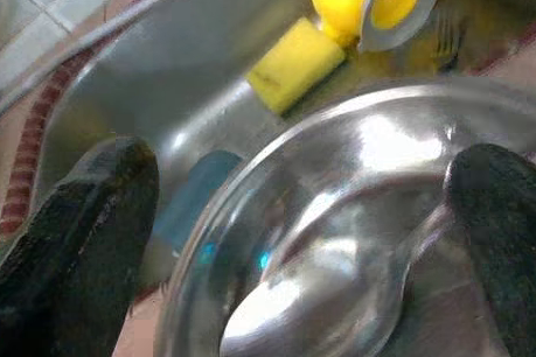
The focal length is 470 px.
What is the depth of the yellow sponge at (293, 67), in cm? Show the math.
Real span ≈ 8.6 cm
Edges: (262, 99), (325, 35)
Span in the image = sqrt((325 - 262)^2 + (99 - 35)^2) = 90 px
Distance from the camera = focal length * real span / span in the image = 470 * 8.6 / 90 = 44.9 cm
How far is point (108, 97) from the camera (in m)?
0.47
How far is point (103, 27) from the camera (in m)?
0.45
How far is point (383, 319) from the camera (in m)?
0.14
